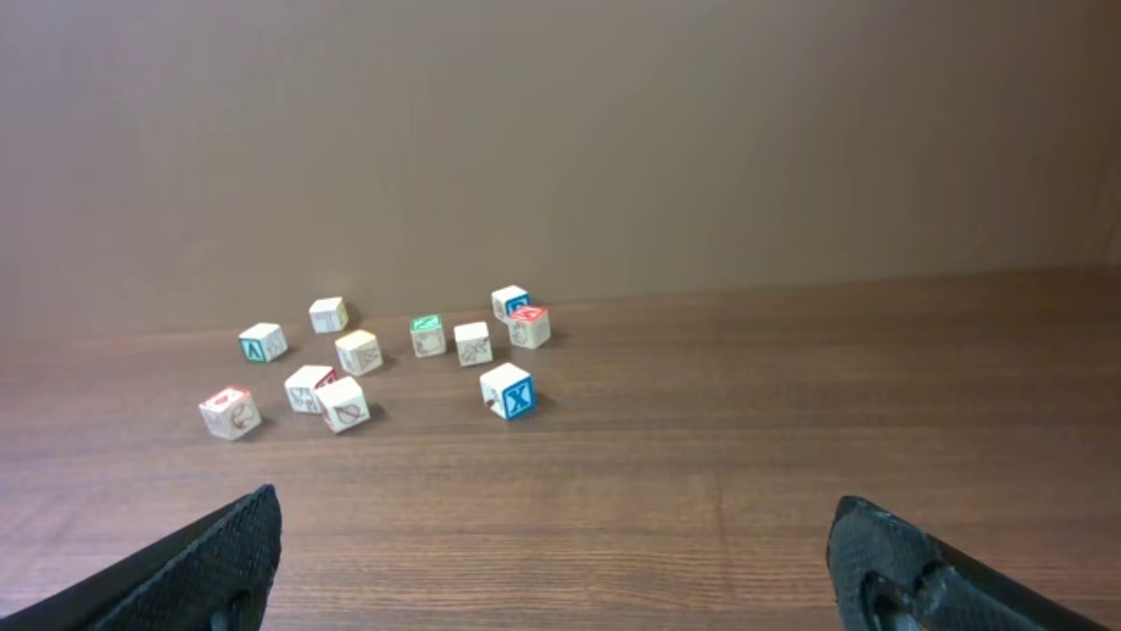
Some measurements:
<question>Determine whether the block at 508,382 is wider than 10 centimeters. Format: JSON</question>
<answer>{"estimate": false}</answer>
